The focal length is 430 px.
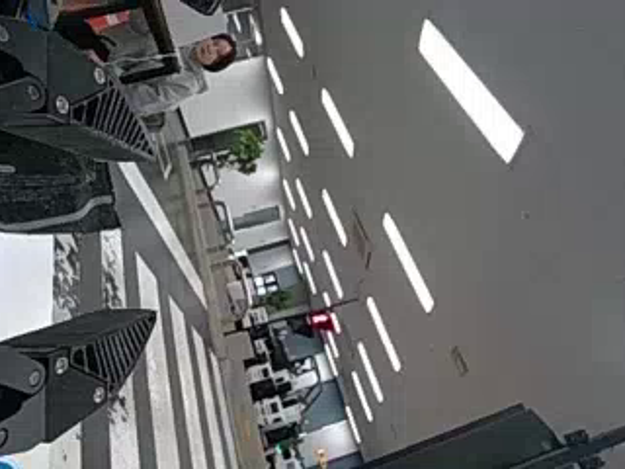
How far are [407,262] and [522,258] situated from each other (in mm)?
1999

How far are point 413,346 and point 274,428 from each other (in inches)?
186.88

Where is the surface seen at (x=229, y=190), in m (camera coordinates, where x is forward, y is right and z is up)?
(8.058, -1.594, 0.842)

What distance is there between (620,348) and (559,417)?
91.5 cm

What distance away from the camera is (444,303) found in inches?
168.05

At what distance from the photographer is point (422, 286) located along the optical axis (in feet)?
15.10

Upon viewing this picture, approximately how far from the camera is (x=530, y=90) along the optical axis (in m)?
2.43

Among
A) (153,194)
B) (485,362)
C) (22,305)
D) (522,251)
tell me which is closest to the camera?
(22,305)

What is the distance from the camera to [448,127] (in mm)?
3369

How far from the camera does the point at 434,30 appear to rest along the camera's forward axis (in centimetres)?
311.3

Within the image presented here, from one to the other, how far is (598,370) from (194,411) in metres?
3.46

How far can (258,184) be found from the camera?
812.2 cm

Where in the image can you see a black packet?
(22,186)

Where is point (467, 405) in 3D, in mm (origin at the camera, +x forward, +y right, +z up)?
(4336, 1562, -1728)

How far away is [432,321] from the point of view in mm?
4690

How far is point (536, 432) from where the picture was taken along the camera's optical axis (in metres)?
1.52

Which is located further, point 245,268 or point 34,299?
point 245,268

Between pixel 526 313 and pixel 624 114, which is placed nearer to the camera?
pixel 624 114
